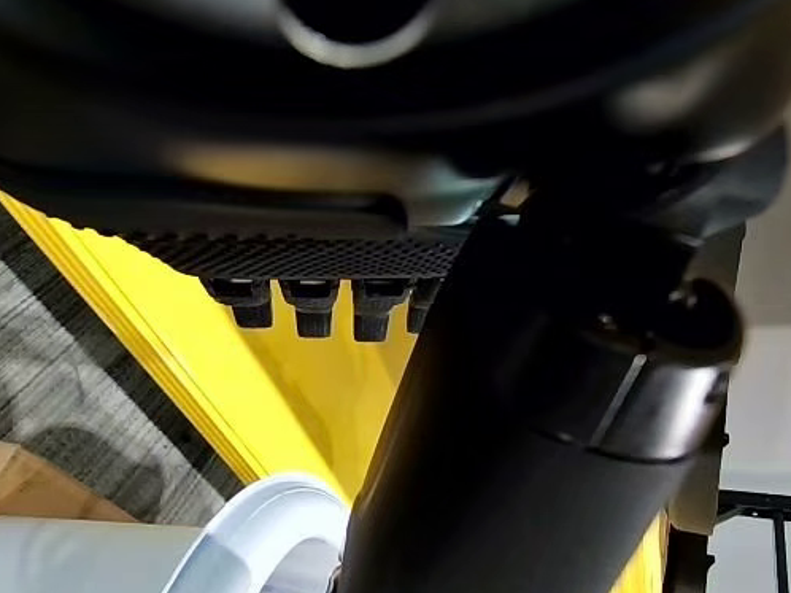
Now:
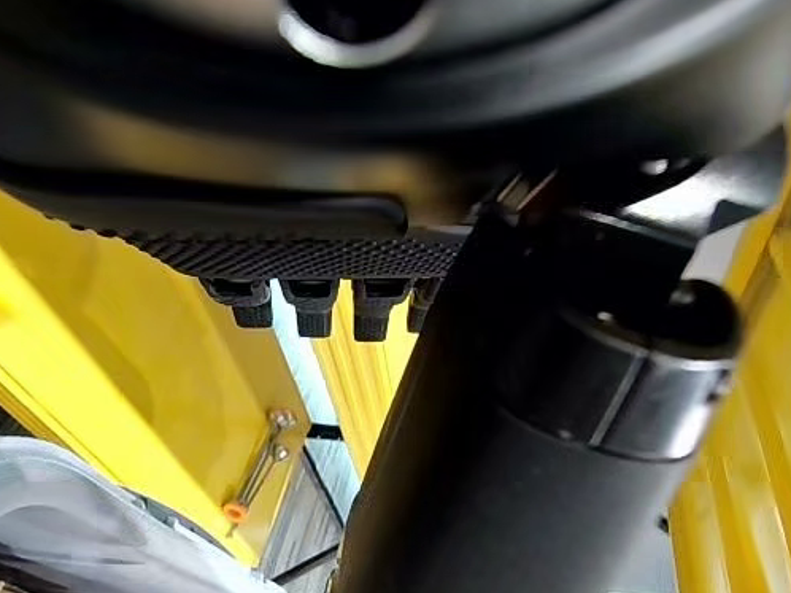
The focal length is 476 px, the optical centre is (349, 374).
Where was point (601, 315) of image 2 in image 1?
on the gripper
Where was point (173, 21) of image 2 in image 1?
on the gripper
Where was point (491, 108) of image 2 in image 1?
on the gripper
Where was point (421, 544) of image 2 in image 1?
on the gripper
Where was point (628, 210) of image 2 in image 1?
moved
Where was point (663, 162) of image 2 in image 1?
on the gripper
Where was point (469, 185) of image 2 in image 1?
on the gripper
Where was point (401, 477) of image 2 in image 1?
on the gripper
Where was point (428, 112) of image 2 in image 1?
on the gripper
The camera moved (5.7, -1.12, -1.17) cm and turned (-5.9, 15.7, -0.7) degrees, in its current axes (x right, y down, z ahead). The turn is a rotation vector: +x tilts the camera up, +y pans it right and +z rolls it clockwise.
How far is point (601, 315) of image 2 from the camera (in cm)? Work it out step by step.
Match in image 1: it moves with the camera, so can't triangulate
Estimated depth ≈ 5.0 cm
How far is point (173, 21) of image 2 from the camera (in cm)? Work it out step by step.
Match in image 1: it moves with the camera, so can't triangulate
Estimated depth ≈ 4.1 cm
